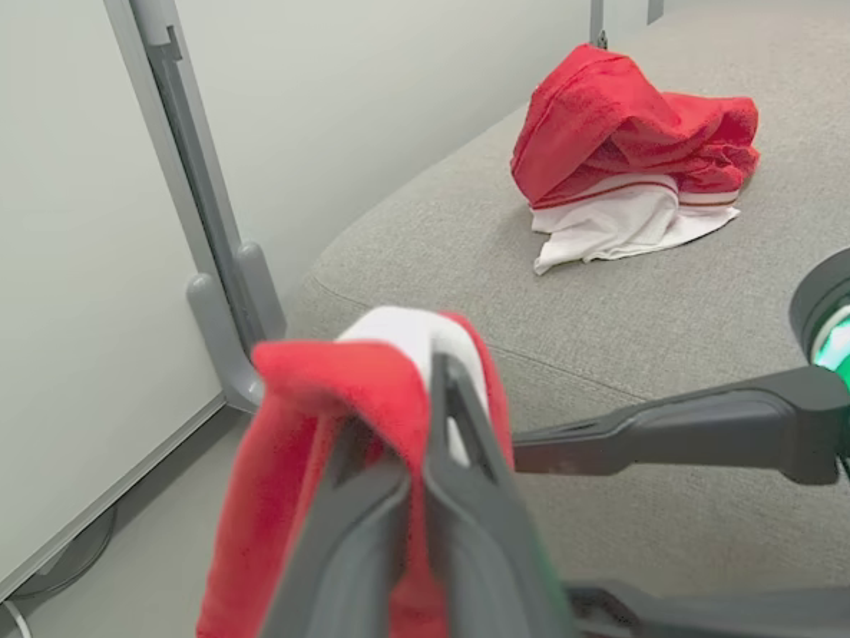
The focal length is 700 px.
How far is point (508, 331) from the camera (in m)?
0.48
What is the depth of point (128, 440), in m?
0.78
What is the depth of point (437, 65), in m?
1.08
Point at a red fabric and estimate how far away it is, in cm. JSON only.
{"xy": [609, 125], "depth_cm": 43.8}
